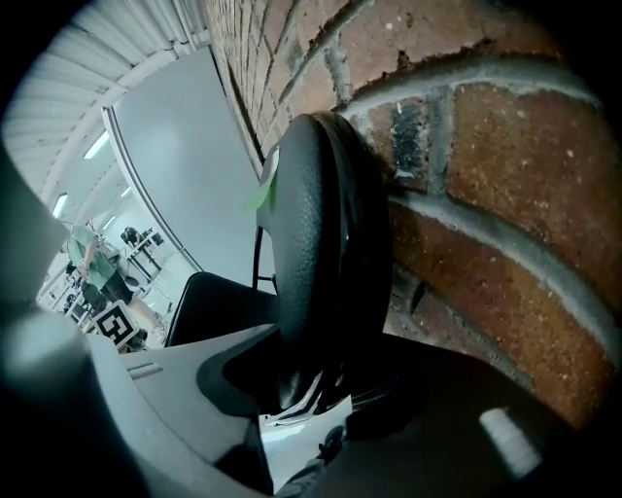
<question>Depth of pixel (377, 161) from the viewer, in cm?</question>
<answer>8.8</answer>
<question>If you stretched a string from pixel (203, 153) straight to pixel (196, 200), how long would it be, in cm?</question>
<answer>20.5</answer>
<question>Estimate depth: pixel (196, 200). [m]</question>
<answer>0.529</answer>
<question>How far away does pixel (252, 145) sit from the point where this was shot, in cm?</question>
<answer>54.7</answer>
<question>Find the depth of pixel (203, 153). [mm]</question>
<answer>448</answer>
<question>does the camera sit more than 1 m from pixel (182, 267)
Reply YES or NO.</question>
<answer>NO</answer>
